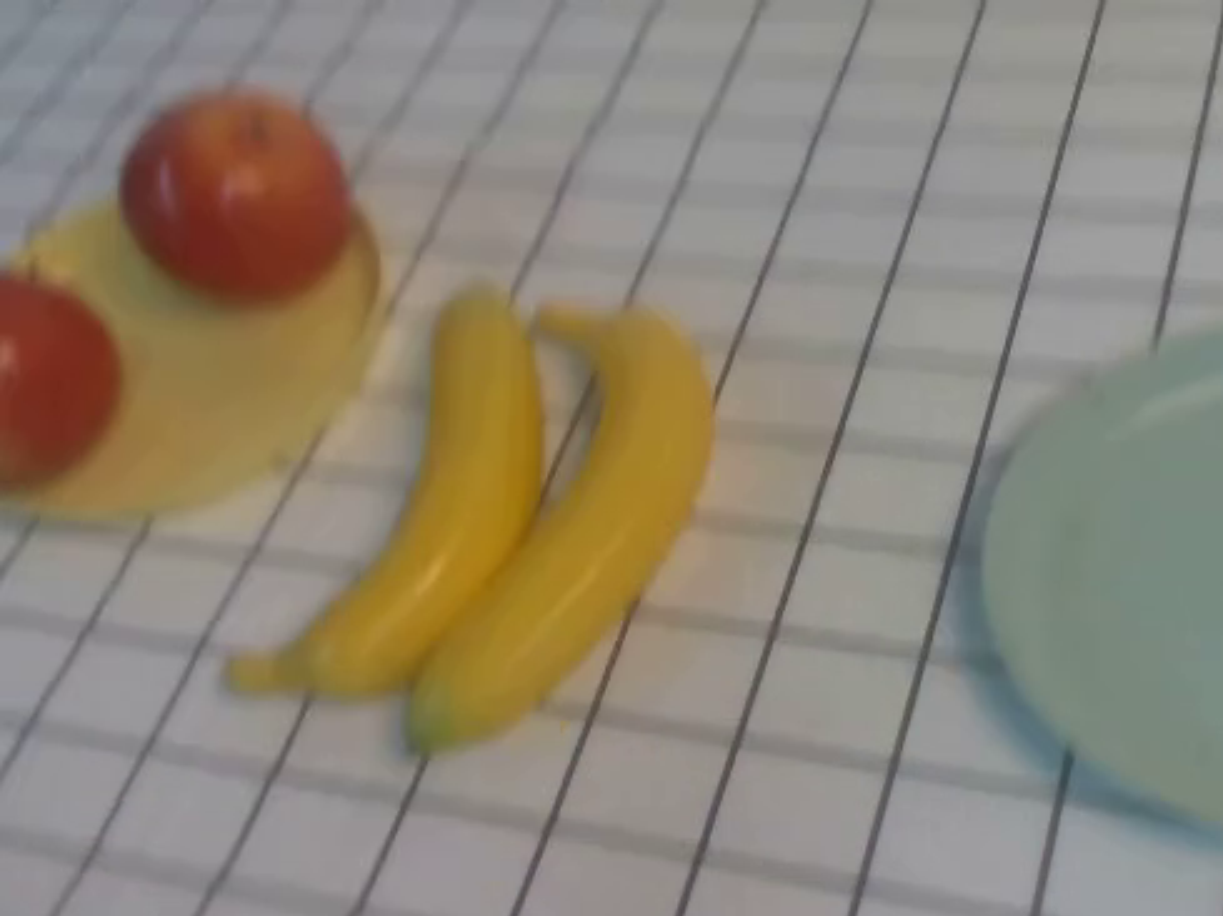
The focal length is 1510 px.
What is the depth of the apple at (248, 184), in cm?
57.4
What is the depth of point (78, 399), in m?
0.544
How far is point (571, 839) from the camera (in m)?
0.455
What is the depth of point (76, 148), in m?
0.736
